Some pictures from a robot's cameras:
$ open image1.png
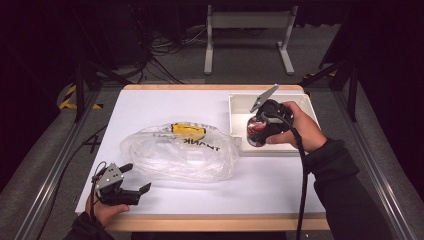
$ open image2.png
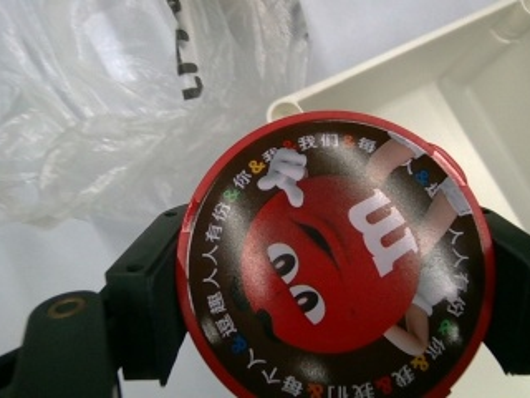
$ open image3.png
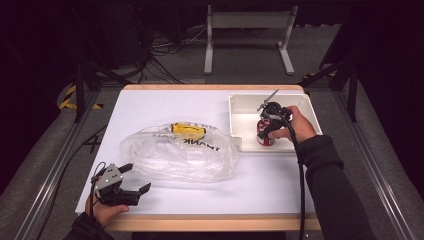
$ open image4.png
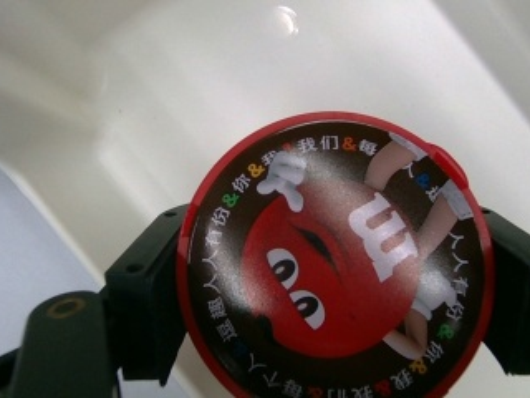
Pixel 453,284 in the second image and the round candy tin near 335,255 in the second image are 0.025 metres apart.
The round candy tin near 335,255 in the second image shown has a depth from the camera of 0.075 metres.
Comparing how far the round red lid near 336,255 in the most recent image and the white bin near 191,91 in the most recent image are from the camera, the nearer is the round red lid.
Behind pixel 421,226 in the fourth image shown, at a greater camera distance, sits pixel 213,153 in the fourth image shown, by 0.082 metres.
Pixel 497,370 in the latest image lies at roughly 0.153 metres from the camera.
